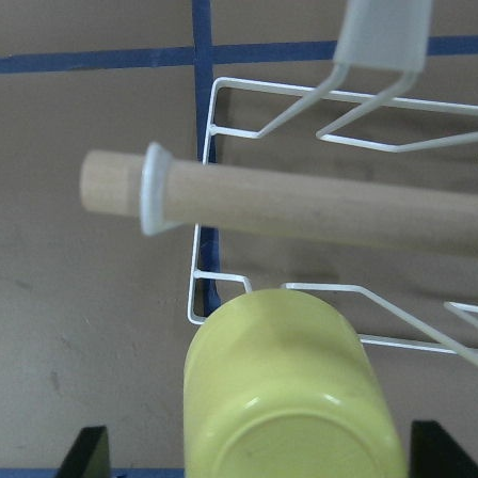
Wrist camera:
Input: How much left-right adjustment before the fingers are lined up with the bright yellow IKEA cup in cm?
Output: right 0.5
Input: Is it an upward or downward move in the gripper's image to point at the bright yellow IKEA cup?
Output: up
